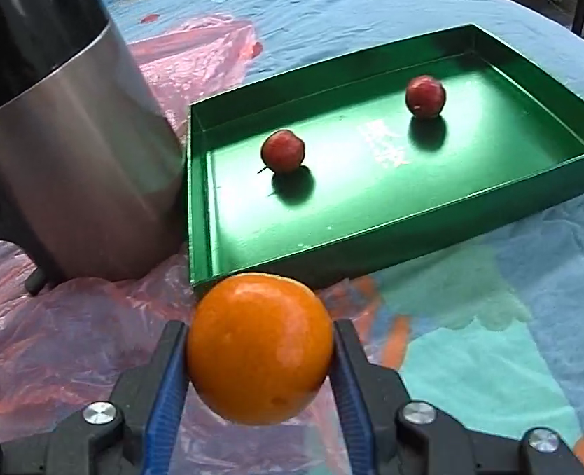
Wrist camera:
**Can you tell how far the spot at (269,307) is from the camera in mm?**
101 mm.

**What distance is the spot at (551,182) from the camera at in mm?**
225 mm.

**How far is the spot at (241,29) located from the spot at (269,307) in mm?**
547 mm.

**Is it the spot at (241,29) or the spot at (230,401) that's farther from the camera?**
The spot at (241,29).

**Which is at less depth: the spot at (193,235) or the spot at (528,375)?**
The spot at (528,375).

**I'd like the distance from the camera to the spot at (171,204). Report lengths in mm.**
288 mm.

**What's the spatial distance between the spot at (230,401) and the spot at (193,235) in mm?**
169 mm.

